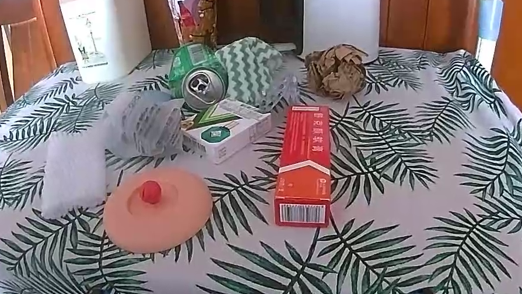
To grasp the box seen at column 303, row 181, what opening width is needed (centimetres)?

approx. 3.9cm

